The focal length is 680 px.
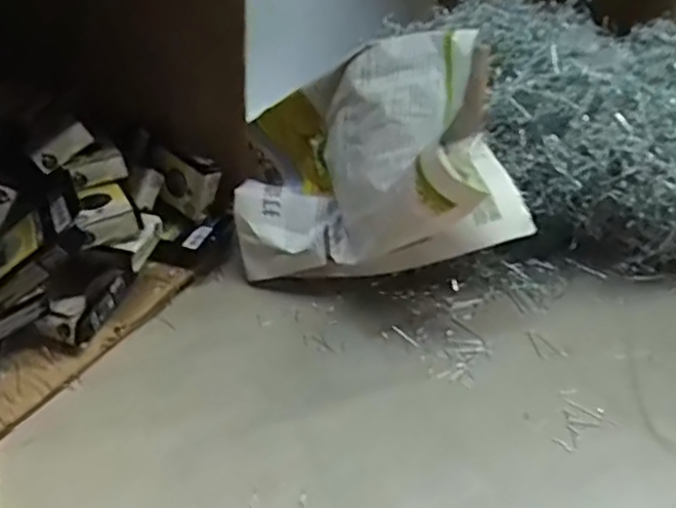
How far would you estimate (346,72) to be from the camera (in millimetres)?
545

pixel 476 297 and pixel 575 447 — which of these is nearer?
pixel 575 447

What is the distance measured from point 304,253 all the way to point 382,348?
0.100 metres

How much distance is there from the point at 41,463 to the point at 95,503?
1.91 inches

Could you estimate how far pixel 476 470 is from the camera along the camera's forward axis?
0.454 metres

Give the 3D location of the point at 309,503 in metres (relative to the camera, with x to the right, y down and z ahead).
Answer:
(-0.018, 0.157, 0.427)

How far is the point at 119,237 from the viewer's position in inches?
20.11

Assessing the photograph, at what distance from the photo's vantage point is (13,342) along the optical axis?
50.9cm

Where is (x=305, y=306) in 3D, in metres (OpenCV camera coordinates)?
(-0.027, 0.045, 0.577)

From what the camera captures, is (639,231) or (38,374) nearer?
(38,374)

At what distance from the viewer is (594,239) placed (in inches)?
24.52

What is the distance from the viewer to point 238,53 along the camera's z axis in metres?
0.540

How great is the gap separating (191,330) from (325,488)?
181 mm

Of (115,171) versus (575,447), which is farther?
(115,171)

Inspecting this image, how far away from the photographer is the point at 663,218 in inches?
23.47

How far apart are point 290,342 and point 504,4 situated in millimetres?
367

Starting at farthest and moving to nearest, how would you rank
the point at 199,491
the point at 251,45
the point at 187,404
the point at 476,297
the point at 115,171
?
the point at 251,45, the point at 476,297, the point at 115,171, the point at 187,404, the point at 199,491

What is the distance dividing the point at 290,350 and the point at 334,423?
79 millimetres

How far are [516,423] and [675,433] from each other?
0.379ft

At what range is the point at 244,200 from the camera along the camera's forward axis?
1.901 ft

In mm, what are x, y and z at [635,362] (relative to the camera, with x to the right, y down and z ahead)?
(245, 89, 559)

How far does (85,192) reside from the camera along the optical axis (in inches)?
21.14

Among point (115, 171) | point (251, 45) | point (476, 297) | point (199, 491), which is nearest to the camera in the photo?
point (199, 491)
